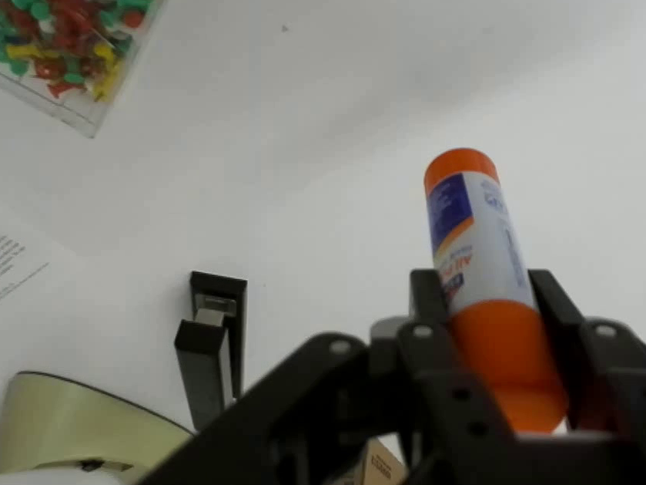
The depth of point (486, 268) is 5.9 inches.
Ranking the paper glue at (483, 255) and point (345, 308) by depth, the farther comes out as point (345, 308).
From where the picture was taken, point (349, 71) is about 10.0 inches away.
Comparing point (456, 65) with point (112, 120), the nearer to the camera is point (456, 65).
